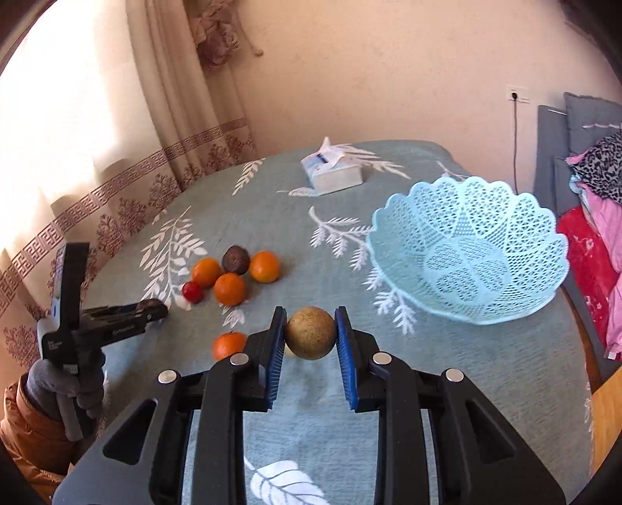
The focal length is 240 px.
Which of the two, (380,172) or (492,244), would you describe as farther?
(380,172)

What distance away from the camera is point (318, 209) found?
1.295 ft

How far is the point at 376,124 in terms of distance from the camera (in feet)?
3.432

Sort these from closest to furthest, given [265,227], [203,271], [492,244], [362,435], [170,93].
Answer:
1. [362,435]
2. [492,244]
3. [203,271]
4. [265,227]
5. [170,93]

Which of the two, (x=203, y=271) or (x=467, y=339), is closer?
(x=467, y=339)

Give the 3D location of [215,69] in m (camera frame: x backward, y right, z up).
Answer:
(-0.829, -0.447, 0.894)

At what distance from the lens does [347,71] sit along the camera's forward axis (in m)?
0.901

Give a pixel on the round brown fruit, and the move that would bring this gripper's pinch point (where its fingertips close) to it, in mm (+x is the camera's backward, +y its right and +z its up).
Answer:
[310,333], offset (26, 0, 2)

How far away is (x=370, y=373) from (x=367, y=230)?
0.882ft

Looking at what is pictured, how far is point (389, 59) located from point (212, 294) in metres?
1.233

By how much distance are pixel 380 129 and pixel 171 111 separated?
3.139ft

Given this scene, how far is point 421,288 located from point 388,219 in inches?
3.55

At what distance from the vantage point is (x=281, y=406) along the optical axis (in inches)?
6.48

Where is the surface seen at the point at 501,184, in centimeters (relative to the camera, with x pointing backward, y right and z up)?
(-21.5, 23.9, 8.7)

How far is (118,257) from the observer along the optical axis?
44.0 centimetres

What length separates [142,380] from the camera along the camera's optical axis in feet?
0.656

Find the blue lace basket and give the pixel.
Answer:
(466, 248)

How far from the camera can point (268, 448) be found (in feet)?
0.446

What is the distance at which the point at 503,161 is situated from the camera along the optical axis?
37.57 inches
